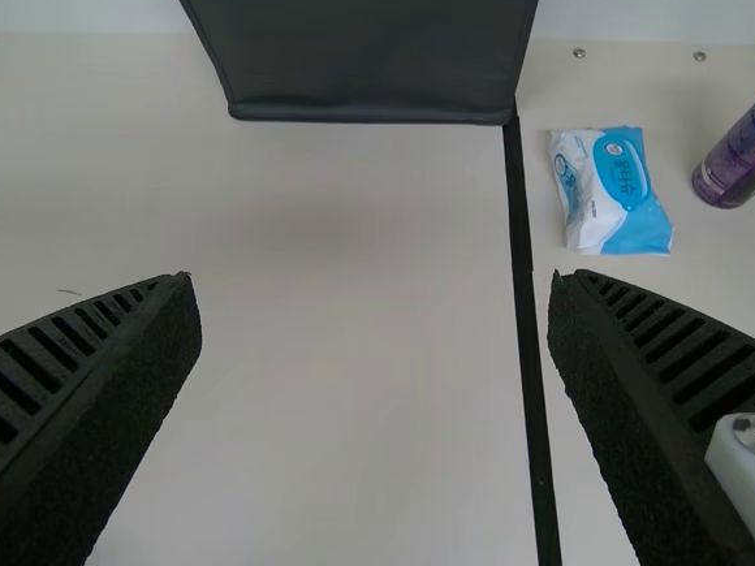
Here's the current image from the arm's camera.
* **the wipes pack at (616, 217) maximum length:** 12 cm.
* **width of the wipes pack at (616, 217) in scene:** 8 cm.
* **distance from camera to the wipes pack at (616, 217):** 44 cm.
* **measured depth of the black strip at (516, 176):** 52 cm.
